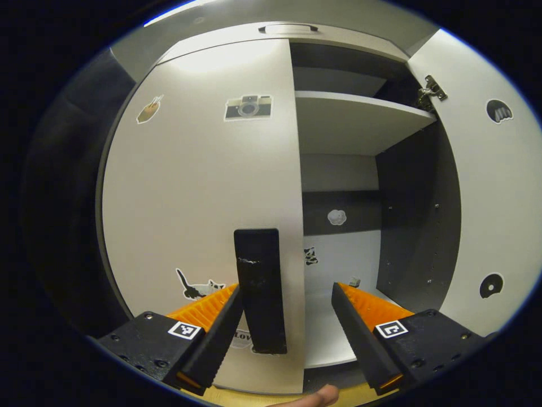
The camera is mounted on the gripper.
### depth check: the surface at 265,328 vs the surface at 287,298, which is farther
the surface at 287,298

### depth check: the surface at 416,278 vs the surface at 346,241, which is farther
the surface at 346,241

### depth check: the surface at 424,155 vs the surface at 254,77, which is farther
the surface at 424,155

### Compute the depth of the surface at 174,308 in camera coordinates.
15.1 cm

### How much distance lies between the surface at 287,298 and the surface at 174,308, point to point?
13.2 cm

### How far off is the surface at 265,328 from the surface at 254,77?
28.7 cm

